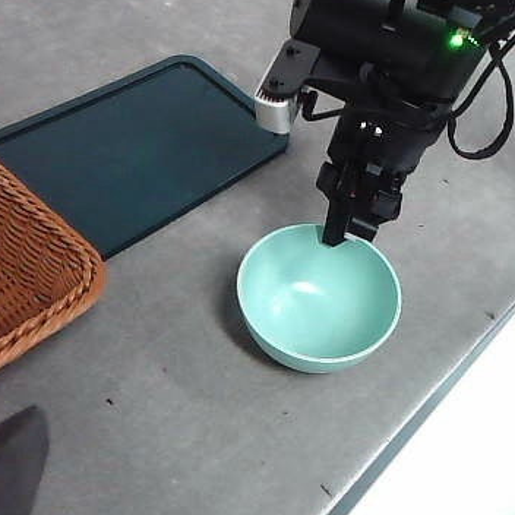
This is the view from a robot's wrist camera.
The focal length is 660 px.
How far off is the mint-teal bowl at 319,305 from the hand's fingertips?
Right now, the mint-teal bowl at 319,305 is 411 millimetres from the gripper tips.
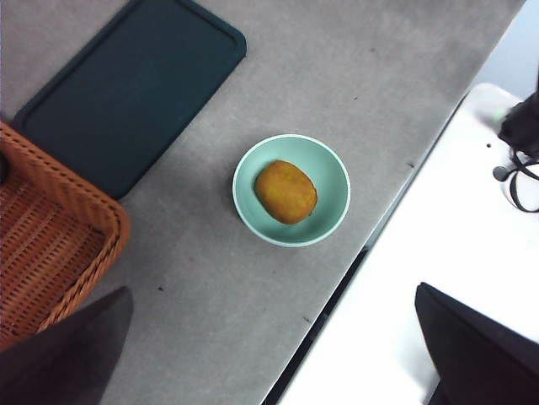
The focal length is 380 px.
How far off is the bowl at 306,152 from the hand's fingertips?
Right now, the bowl at 306,152 is 307 millimetres from the gripper tips.
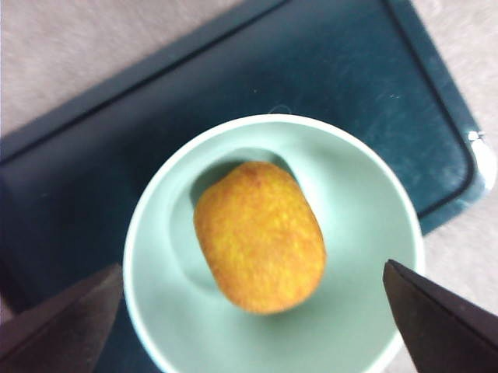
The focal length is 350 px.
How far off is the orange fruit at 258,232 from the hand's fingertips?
Right now, the orange fruit at 258,232 is 31 millimetres from the gripper tips.
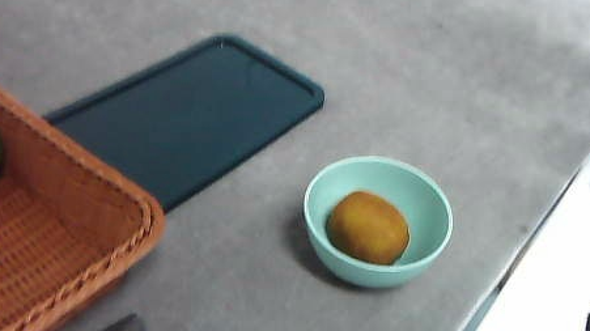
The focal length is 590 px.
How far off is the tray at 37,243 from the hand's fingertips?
Right now, the tray at 37,243 is 415 millimetres from the gripper tips.
